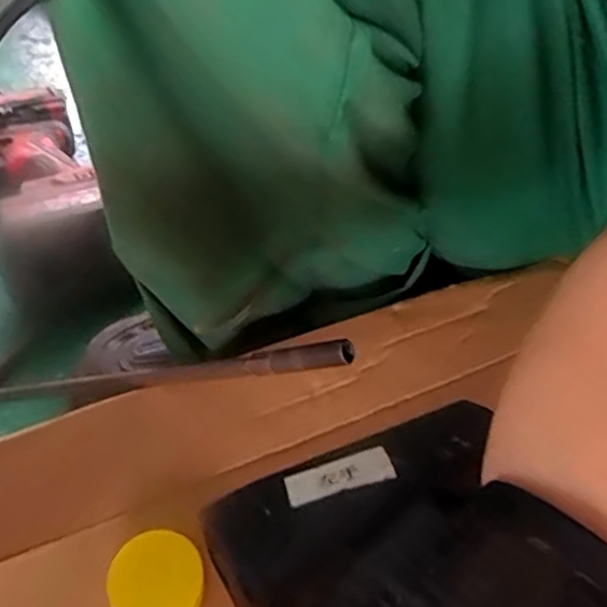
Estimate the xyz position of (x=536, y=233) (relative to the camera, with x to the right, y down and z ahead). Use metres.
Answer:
(0.128, -0.039, 0.373)

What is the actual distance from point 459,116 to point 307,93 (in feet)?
0.267

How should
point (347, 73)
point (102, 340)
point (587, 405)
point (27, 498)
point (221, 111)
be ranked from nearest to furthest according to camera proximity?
point (587, 405)
point (347, 73)
point (221, 111)
point (27, 498)
point (102, 340)

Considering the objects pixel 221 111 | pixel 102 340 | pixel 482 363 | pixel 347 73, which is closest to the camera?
pixel 347 73

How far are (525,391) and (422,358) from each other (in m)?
0.217

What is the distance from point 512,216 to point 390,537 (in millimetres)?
263

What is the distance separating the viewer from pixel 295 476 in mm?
152

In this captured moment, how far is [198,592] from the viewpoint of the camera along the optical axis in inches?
10.76

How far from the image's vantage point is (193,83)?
0.237 m

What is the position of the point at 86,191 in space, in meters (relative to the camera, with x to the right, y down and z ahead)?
(-0.156, -0.081, 0.484)

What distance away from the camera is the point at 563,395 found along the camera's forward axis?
12.1cm

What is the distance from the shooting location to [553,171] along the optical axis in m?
0.325

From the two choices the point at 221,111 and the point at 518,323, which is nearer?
the point at 221,111

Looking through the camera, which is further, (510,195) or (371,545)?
(510,195)

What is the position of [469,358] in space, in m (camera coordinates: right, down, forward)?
(0.085, 0.028, 0.344)

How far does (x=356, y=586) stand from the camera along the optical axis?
0.423ft

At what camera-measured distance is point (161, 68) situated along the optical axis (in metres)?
0.235

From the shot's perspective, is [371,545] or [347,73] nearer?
[371,545]

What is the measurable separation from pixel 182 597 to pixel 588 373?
20.9 cm

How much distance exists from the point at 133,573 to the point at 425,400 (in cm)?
15.5

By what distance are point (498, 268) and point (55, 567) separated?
28.0cm

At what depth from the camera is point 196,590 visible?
0.897 feet

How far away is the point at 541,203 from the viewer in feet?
1.145
